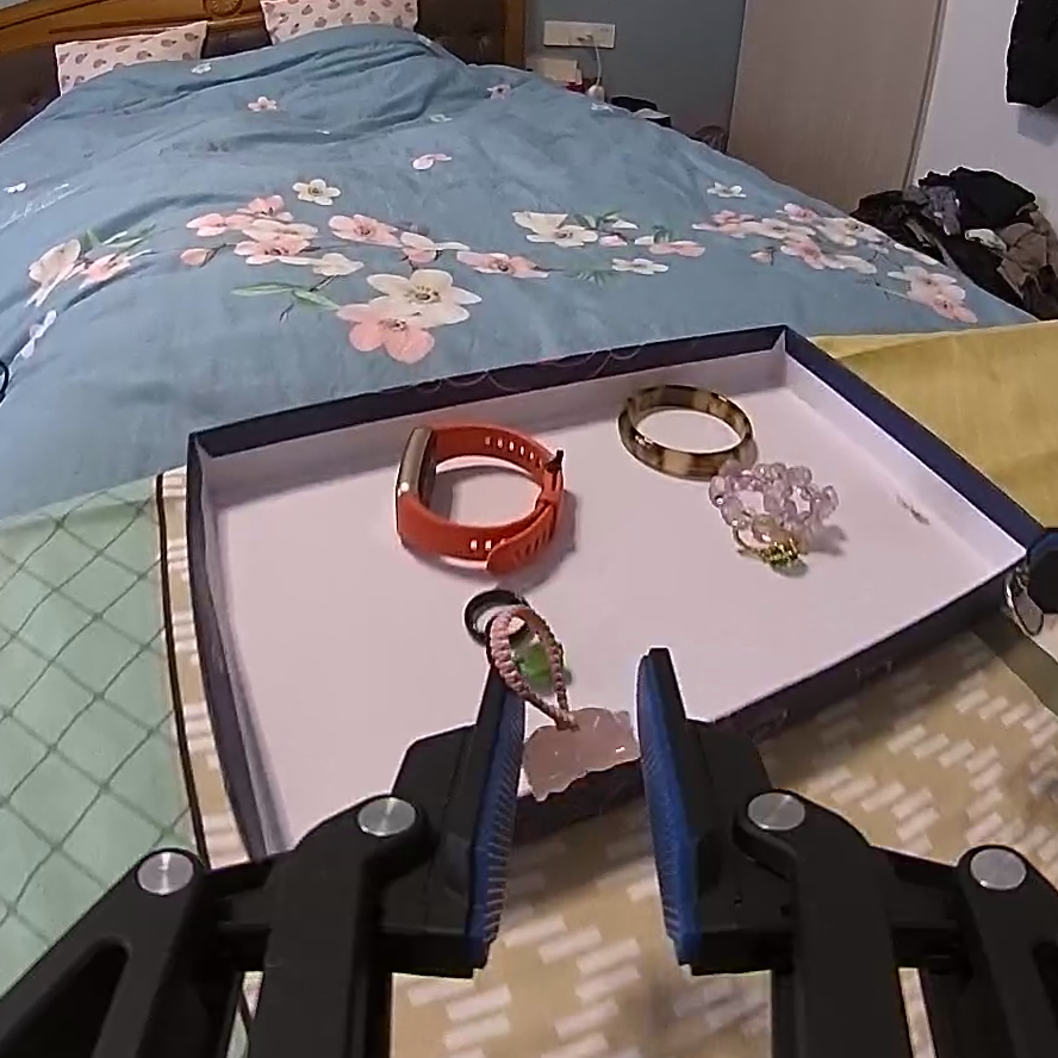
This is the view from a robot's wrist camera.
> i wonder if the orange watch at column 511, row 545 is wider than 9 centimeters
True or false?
false
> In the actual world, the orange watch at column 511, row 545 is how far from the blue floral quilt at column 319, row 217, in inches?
25.3 inches
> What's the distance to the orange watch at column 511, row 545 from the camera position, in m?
0.252 meters
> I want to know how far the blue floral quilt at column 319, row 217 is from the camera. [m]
0.742 meters
